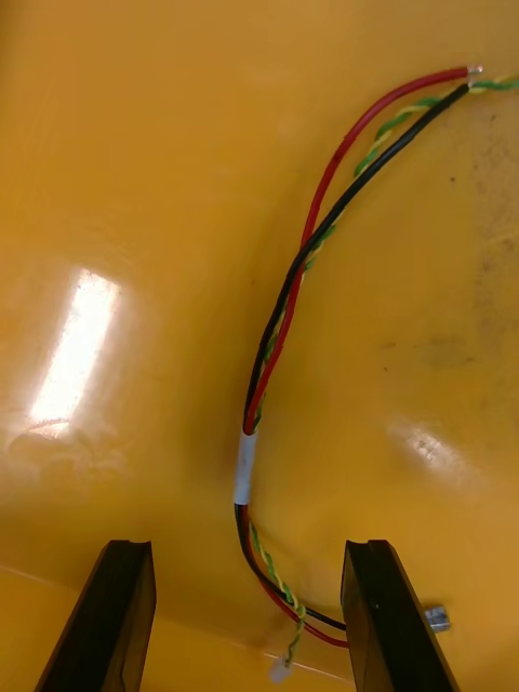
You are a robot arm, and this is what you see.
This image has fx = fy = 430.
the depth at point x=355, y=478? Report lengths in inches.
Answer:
Estimated at 4.9in.
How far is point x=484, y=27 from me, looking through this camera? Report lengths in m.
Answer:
Its depth is about 0.081m.
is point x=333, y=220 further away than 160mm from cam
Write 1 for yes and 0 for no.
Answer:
0
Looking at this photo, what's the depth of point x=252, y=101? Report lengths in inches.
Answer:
Point x=252, y=101 sits about 3.4in away.
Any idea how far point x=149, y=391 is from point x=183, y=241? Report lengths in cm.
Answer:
Somewhere around 4.1cm.
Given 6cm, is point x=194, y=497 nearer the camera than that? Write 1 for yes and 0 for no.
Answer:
0
